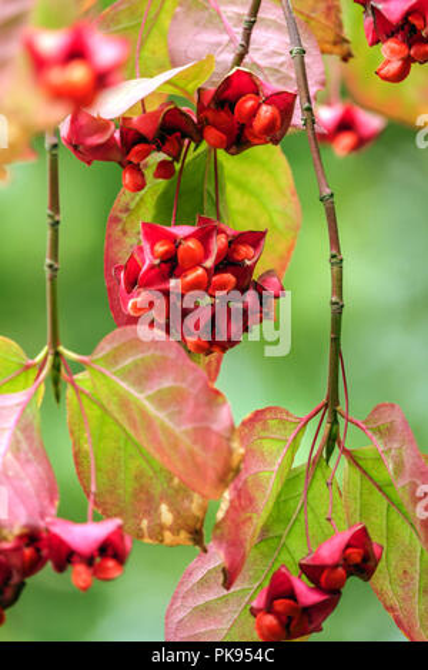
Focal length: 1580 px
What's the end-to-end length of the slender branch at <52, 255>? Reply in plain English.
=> Looks like 0.040 meters.
